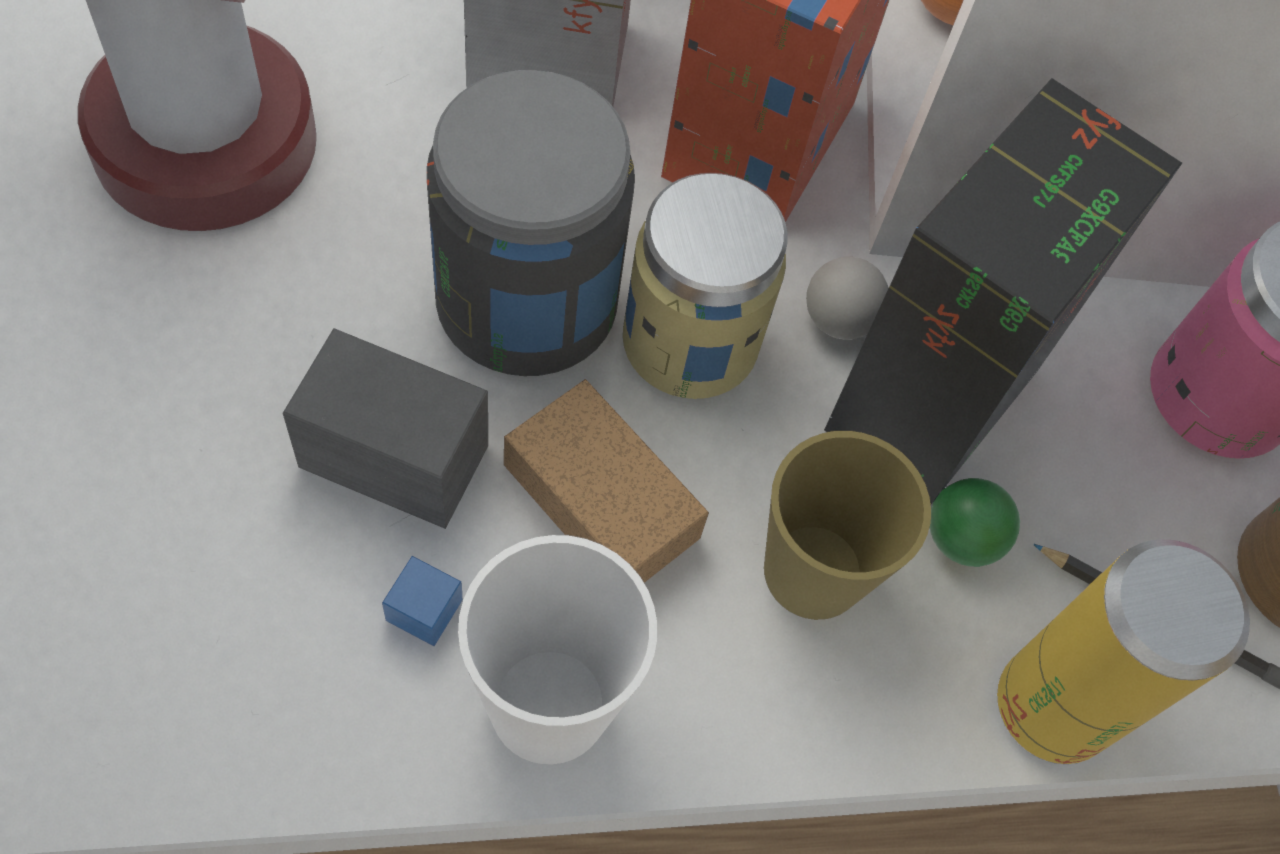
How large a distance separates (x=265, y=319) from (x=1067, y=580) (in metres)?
0.394

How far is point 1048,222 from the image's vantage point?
21.21 inches

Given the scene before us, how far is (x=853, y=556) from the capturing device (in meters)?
0.652

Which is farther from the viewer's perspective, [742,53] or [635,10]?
[635,10]

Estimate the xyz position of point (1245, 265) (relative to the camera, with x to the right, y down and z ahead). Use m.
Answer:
(0.262, -0.070, 0.625)

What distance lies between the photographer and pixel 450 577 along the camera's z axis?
610 millimetres

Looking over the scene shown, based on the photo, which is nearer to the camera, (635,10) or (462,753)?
(462,753)

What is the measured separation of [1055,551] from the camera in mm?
659

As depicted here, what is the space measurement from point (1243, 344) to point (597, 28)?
0.327 m

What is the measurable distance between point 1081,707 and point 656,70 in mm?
402

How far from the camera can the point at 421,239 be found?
0.712 metres

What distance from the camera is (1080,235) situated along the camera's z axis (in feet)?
1.763

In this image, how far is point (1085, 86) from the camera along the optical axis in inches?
24.06

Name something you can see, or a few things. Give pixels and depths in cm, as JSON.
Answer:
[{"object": "block", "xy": [388, 427], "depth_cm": 60.3}, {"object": "ball", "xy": [846, 297], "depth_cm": 67.5}]

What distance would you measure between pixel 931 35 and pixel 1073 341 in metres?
0.191

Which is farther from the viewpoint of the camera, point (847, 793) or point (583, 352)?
point (583, 352)

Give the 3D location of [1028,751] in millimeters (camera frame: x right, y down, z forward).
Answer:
(166, 139, 618)

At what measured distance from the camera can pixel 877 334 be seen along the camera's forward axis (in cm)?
59.8
